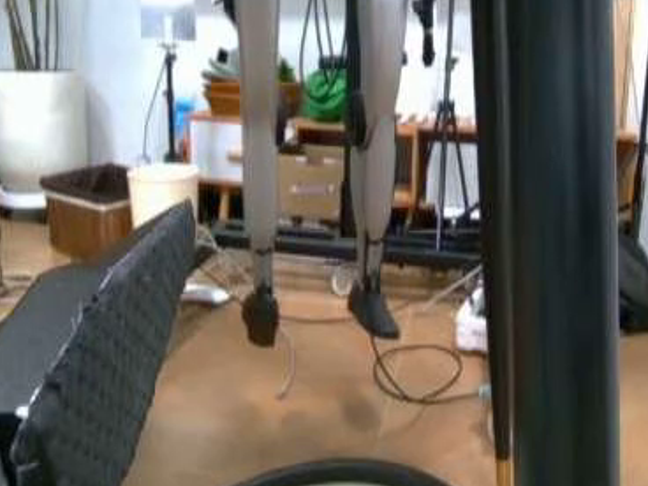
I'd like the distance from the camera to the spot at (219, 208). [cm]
257.5 centimeters
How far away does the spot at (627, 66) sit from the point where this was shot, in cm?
196.6 centimeters
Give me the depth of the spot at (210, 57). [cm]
265.9 centimeters
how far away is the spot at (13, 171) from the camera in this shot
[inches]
102.0 inches
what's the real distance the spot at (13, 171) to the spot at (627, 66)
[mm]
2540 millimeters
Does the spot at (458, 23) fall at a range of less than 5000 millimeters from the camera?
yep
